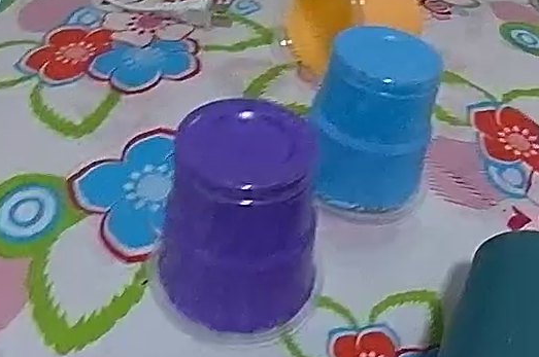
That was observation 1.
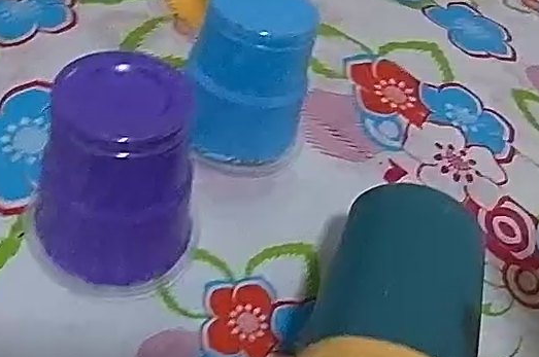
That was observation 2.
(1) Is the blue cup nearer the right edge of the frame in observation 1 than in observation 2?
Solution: yes
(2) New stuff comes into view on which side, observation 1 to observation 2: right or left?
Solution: right
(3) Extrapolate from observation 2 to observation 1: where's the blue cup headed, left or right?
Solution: right
